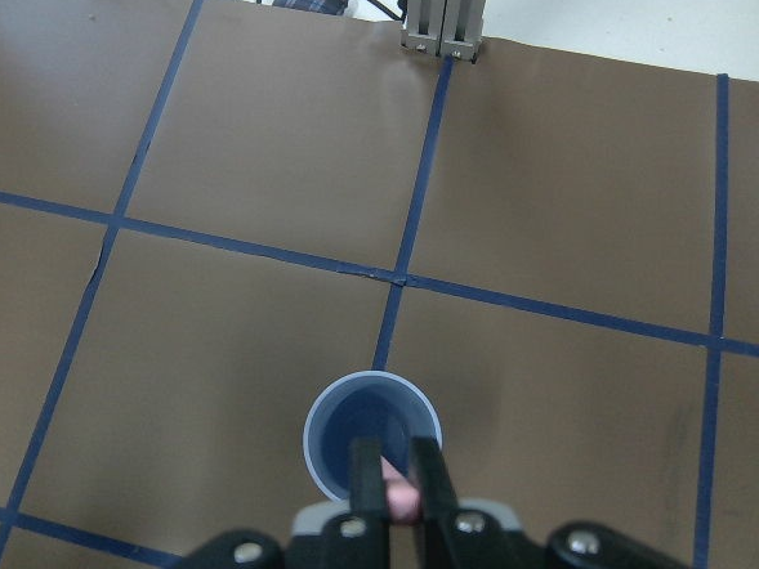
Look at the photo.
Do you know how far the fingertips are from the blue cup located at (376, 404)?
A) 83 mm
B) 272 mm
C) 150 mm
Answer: B) 272 mm
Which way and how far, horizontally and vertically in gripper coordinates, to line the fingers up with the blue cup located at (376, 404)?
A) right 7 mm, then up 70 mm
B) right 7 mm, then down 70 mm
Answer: B) right 7 mm, then down 70 mm
